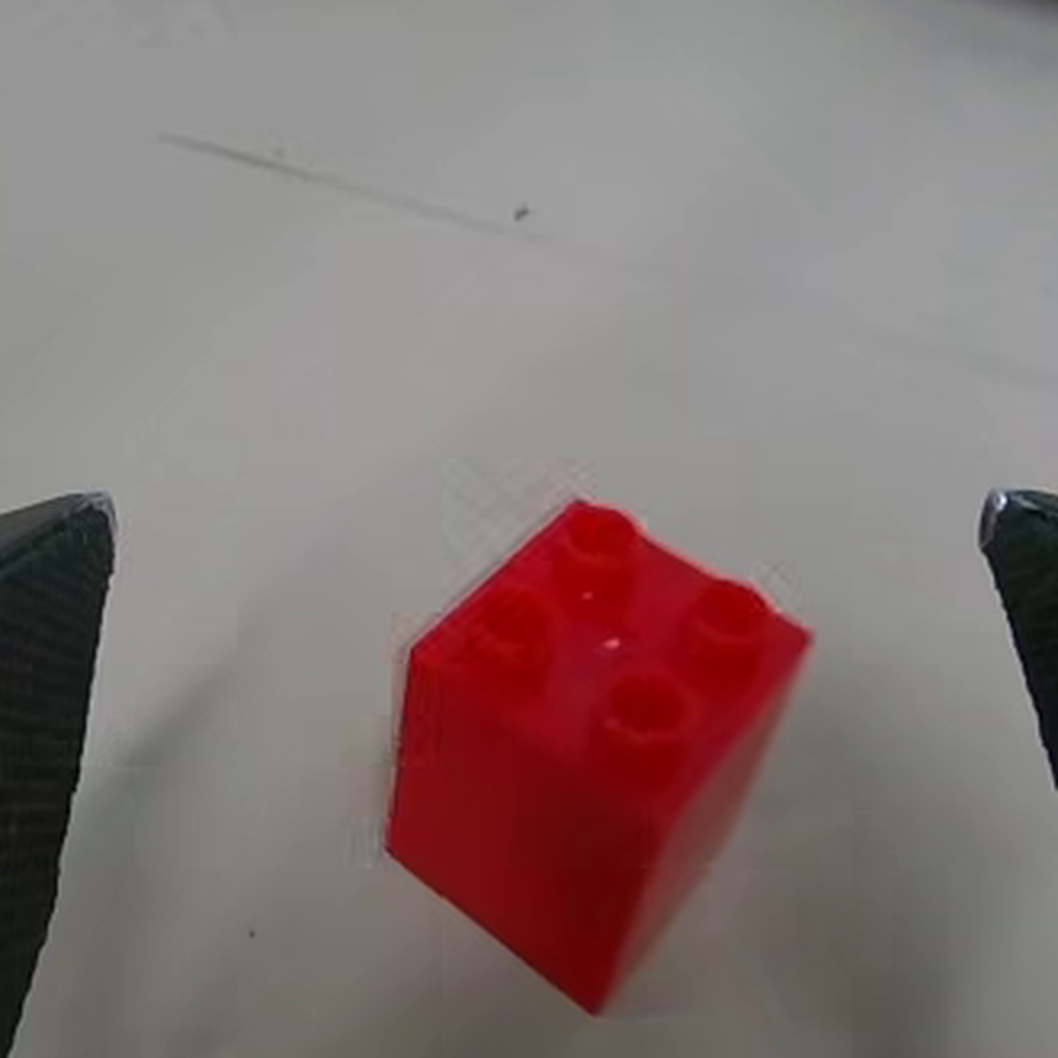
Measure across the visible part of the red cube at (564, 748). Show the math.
Actual size ≈ 4.5 cm
Endpoints: (459, 906), (689, 562)
Size in the image = √((689 - 459)² + (906 - 562)²) = 414 px
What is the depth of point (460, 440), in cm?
20.0
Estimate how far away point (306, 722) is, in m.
0.16
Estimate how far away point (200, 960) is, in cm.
13.4
